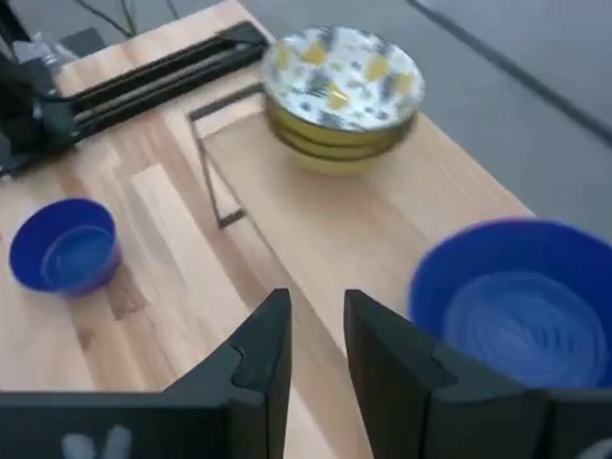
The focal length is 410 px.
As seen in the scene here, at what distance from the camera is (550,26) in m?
2.199

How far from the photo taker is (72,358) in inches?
16.54

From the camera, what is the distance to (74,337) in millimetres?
432

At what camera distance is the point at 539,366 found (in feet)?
0.851

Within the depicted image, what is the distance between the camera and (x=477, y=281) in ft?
0.956

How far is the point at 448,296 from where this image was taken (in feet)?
0.940

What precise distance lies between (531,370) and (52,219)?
19.52 inches

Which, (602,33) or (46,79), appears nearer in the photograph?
(46,79)

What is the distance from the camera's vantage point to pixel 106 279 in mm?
458

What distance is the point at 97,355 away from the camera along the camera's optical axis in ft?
1.389

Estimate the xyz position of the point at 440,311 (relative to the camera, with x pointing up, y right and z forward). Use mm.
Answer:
(-55, 89, 282)

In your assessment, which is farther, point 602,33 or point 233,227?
point 602,33

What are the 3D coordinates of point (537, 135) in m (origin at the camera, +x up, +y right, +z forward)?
(0.396, 0.975, 1.814)

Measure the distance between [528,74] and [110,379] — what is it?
2212 millimetres

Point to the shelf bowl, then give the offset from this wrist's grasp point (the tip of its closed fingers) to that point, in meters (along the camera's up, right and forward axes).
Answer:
[531,306], offset (-0.031, 0.143, 0.168)

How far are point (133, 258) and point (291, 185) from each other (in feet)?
0.795

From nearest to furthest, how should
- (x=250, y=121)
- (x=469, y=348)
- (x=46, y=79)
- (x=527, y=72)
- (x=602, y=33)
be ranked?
(x=469, y=348), (x=250, y=121), (x=46, y=79), (x=527, y=72), (x=602, y=33)
